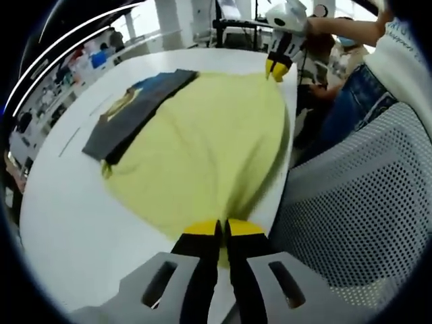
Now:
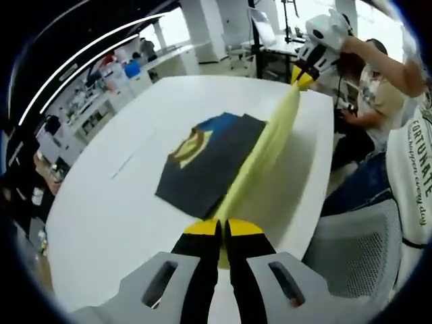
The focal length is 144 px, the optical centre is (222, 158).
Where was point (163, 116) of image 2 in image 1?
[113, 88]
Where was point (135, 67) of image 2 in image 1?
[101, 56]
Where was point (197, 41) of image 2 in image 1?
[166, 30]
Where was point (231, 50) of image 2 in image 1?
[199, 37]
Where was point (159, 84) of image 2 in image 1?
[118, 66]
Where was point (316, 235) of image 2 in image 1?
[288, 194]
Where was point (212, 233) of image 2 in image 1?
on the gripper
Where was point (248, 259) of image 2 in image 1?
on the gripper
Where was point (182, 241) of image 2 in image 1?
on the gripper
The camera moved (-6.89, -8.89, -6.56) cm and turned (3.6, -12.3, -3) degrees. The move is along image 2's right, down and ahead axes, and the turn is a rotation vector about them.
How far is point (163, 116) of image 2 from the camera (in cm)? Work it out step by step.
In image 1: (113, 88)
Lens distortion: too large to triangulate
Depth by eye ≈ 55.6 cm
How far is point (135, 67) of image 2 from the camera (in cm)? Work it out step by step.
In image 1: (101, 56)
Lens distortion: too large to triangulate
Depth by eye ≈ 175.8 cm
